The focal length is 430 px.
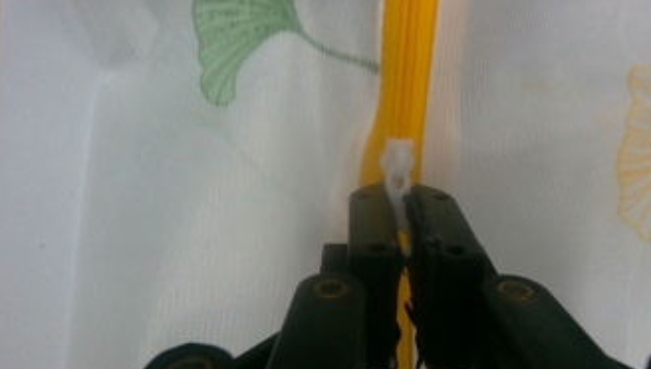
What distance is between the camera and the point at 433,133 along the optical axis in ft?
0.418

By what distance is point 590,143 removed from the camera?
14.1cm

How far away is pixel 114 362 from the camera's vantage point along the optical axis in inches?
4.67

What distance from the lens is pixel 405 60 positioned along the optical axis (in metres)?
0.112

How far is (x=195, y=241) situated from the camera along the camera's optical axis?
11.7cm

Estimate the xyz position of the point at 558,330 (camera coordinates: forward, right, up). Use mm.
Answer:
(59, 33, -21)

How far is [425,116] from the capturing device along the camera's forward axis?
124 millimetres

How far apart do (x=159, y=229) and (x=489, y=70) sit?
0.108m

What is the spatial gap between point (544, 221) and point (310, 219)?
0.077 meters

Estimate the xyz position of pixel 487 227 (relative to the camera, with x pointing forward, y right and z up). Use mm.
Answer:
(135, 52, -14)

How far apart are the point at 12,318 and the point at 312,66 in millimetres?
95

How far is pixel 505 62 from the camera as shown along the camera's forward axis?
5.40 inches

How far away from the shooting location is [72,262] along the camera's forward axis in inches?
4.48

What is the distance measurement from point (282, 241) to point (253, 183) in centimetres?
2.0
